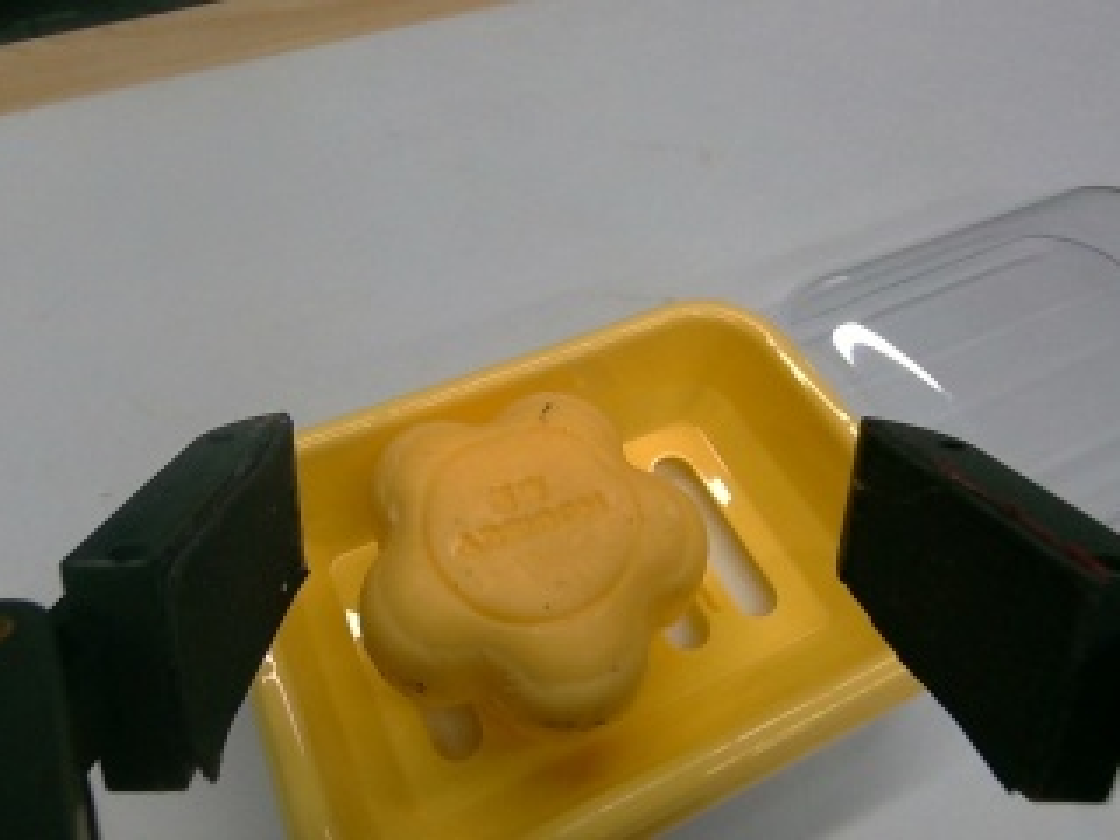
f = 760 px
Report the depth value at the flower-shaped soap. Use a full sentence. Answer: The distance between the camera and the flower-shaped soap comes out to 0.129m.
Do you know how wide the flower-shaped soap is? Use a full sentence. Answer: A grasp on the flower-shaped soap requires a jaw opening of about 0.062m.
